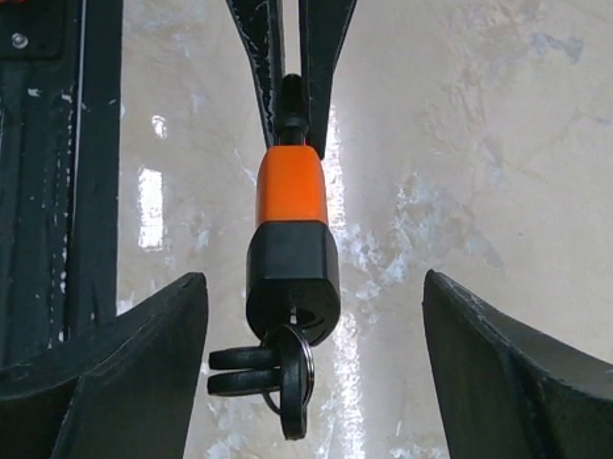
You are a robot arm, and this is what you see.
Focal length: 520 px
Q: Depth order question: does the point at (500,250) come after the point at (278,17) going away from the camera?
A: yes
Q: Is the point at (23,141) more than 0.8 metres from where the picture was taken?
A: no
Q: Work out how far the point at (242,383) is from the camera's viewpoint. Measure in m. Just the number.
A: 0.124
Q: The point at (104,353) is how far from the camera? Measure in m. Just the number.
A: 0.088
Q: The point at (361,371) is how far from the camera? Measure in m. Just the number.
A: 0.432
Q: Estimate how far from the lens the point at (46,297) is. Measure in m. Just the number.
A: 0.426
